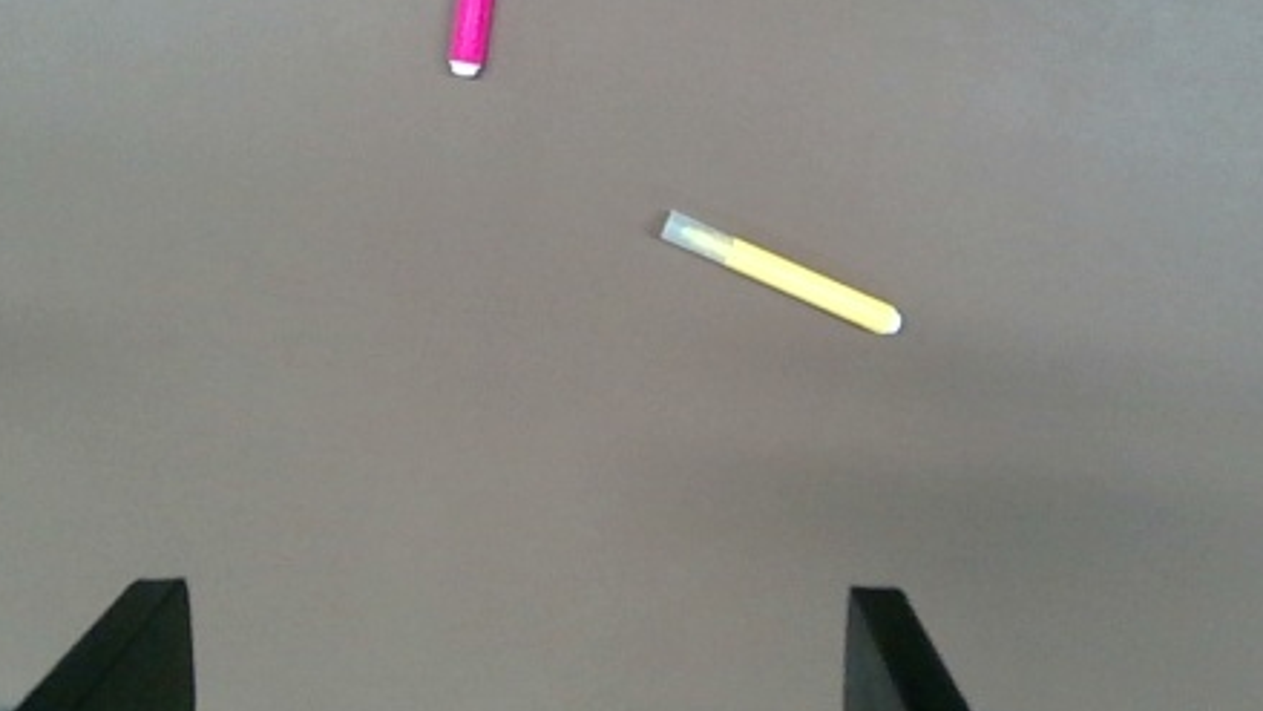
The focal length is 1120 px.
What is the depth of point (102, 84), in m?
0.556
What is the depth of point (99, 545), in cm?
59.1
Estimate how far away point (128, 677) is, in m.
0.128
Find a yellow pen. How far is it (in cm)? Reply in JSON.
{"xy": [703, 240], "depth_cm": 57.0}
